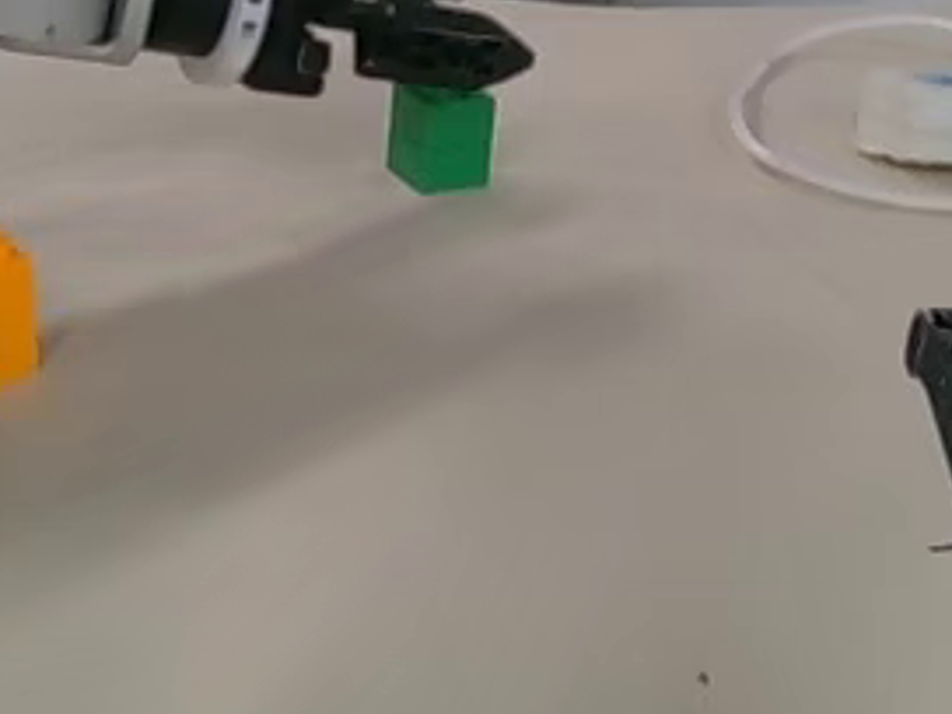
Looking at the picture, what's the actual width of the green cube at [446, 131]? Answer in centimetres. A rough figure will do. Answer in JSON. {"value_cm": 4}
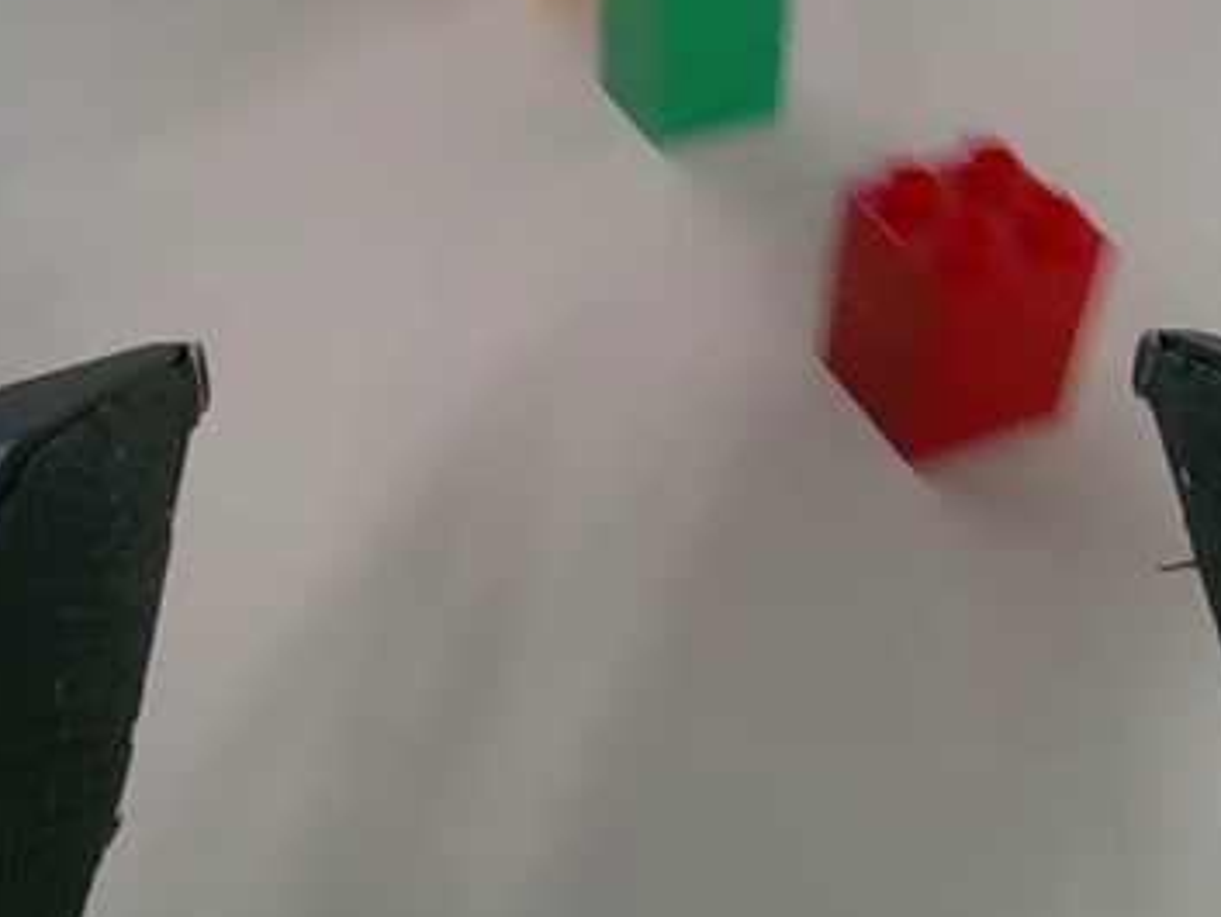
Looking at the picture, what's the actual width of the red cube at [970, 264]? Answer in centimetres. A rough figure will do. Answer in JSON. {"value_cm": 4}
